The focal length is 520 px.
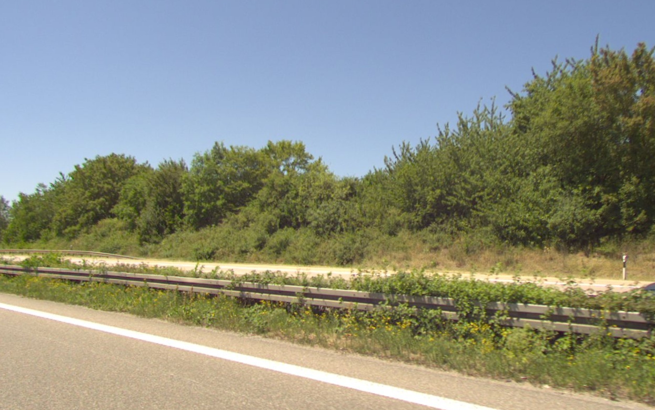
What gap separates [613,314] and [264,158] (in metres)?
50.4

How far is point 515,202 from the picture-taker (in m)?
30.8

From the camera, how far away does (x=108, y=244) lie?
59596mm

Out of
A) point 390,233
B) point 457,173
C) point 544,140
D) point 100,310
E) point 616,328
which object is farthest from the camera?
point 390,233

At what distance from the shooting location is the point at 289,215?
43.8 m

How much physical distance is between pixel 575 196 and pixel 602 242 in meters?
2.74

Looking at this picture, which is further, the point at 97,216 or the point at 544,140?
the point at 97,216

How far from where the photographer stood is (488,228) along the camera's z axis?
31443 mm

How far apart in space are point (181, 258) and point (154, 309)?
38668mm

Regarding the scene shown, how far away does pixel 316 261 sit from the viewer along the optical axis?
122 feet

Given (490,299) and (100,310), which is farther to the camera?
(100,310)

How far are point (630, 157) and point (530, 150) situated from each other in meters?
6.80

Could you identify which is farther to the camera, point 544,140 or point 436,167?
point 436,167

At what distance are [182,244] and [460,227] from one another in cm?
2907

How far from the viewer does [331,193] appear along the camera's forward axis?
1676 inches

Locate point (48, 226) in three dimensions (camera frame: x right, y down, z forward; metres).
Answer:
(-36.78, 2.90, 70.61)

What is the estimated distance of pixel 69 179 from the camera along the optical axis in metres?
72.5

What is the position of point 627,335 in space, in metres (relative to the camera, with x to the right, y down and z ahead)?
(3.37, 1.42, 5.71)

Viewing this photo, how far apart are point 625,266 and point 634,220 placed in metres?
2.97

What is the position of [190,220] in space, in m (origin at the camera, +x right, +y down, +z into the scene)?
(-13.75, 1.50, 53.17)

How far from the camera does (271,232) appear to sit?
149 ft

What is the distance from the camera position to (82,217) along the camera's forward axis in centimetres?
7014

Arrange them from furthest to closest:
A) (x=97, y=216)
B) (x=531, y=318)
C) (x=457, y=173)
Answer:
(x=97, y=216), (x=457, y=173), (x=531, y=318)
